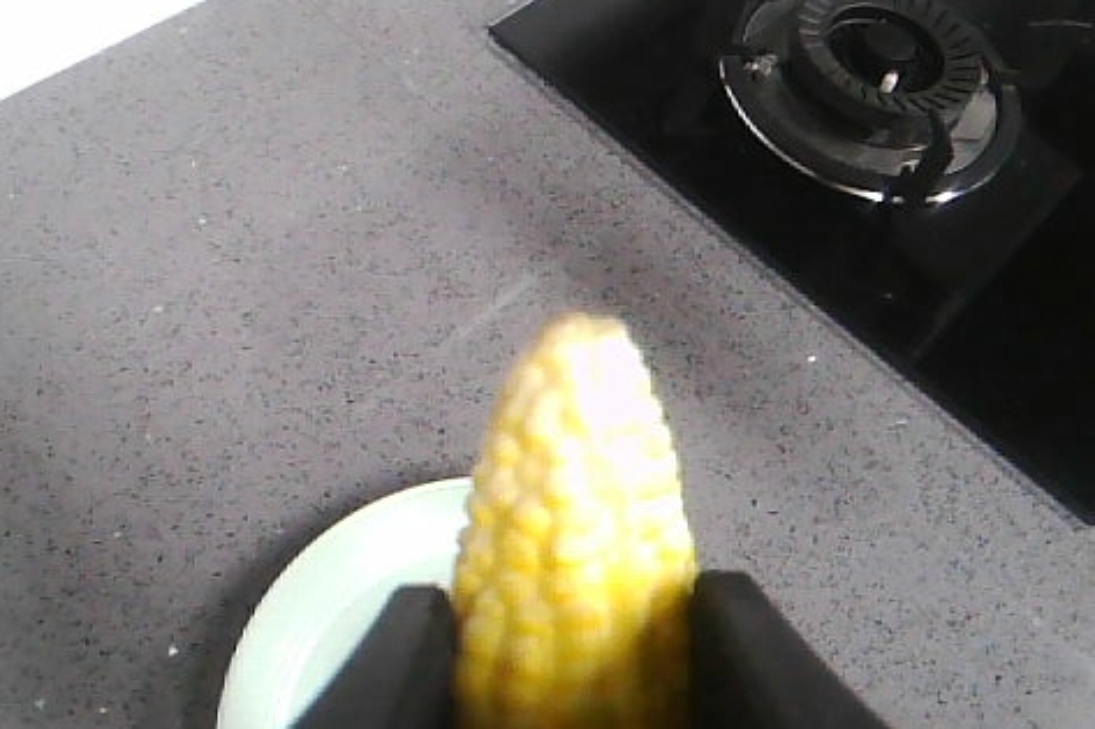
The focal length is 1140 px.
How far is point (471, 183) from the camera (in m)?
0.591
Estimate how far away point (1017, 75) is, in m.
0.694
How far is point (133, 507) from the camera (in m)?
0.470
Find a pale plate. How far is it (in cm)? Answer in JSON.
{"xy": [313, 614], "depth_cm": 43.7}
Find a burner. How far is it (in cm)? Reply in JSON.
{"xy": [850, 70], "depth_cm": 63.0}
